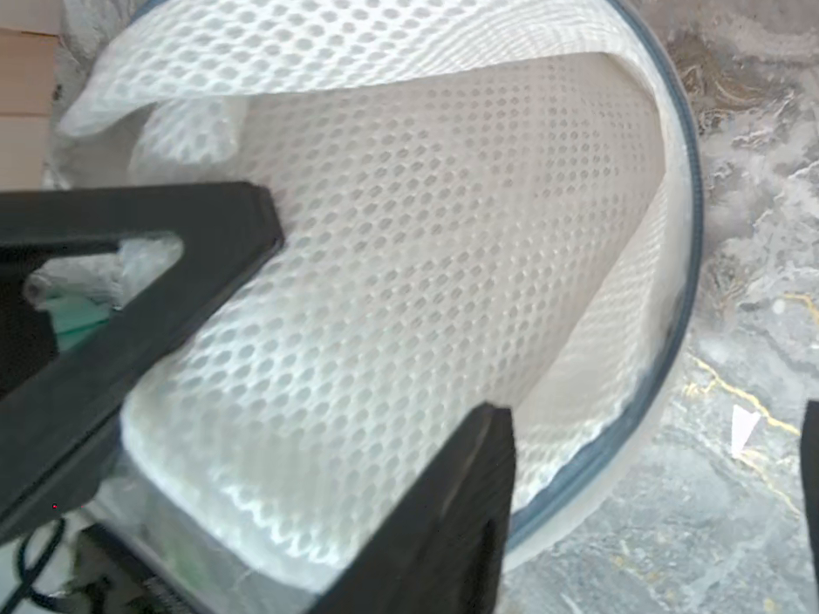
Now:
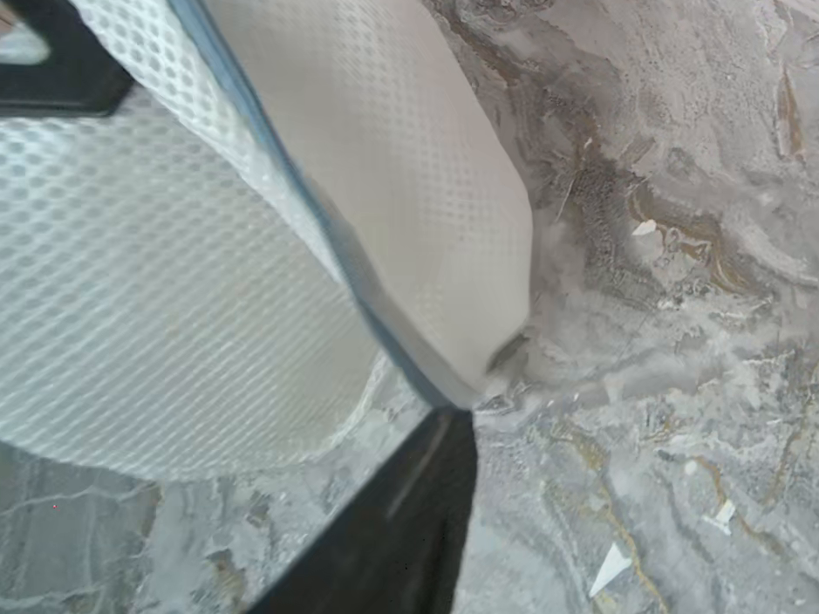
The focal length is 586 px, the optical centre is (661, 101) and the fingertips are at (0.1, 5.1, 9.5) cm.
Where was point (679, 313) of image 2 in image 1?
[701, 159]
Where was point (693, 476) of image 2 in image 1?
[786, 313]
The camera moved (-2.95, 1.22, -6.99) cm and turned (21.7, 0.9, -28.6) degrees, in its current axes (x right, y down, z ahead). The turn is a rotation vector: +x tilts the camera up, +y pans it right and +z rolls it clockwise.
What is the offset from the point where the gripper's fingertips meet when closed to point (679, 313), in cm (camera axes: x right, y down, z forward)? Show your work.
In image 1: (701, 159)
Lens distortion: small, but non-square pixels can throw off triangulation
Depth ~ 27.7 cm
Right of the camera ~ 0.9 cm
Down from the camera ~ 9.4 cm
Offset = (right, down, depth) - fingertips = (0.9, 9.4, 27.7) - (0.1, 5.1, 9.5) = (0.8, 4.3, 18.2) cm
Between the fingers? no
